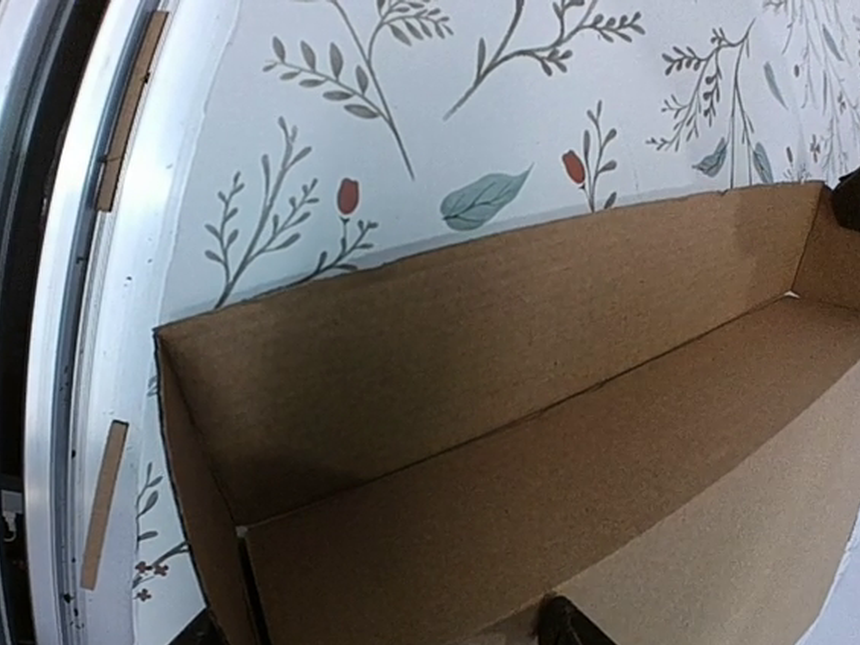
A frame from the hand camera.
Input: What horizontal direction, left or right, takes the box located at (602, 409) to the small tan strip located at (119, 429) in this picture?
A) right B) left
Output: B) left
Input: Would moving the gripper ahead by 3 inches carry its fingertips past the small tan strip located at (119, 429)?
A) No B) Yes
Output: B) Yes
